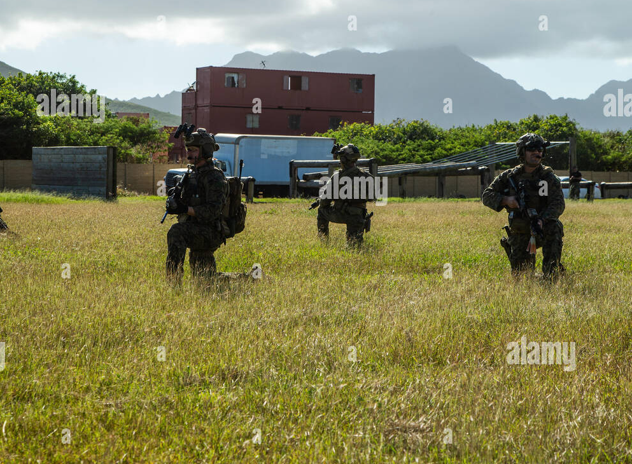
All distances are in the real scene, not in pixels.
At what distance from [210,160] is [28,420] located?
4853mm

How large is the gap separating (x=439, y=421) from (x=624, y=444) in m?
0.93

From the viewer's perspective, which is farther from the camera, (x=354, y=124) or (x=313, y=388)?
(x=354, y=124)

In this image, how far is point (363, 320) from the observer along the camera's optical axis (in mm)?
6432

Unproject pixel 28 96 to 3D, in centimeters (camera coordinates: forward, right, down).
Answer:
(4130, -1524, -720)

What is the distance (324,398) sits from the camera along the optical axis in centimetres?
445

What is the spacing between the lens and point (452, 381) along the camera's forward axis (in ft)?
15.6

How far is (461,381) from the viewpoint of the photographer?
4.70m

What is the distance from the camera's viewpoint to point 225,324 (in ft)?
20.4

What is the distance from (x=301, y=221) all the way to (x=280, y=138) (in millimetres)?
17010

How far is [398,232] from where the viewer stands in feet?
49.3

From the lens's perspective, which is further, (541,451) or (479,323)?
(479,323)

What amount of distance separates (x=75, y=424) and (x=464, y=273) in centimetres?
622

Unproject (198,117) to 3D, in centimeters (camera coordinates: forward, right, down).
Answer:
(6116, -930, -909)

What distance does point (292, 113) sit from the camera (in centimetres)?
6163

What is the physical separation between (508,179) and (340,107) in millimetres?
54498

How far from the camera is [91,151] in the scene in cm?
2874

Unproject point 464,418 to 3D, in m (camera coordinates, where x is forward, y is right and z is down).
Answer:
(4.06, 0.79, 1.00)

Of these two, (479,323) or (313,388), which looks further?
(479,323)

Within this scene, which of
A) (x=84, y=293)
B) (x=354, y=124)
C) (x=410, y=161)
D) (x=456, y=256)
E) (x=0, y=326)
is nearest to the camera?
(x=0, y=326)

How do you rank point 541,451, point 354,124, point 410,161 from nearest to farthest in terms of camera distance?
point 541,451 < point 410,161 < point 354,124

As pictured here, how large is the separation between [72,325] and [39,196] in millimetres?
22008

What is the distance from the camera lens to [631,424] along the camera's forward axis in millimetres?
3973
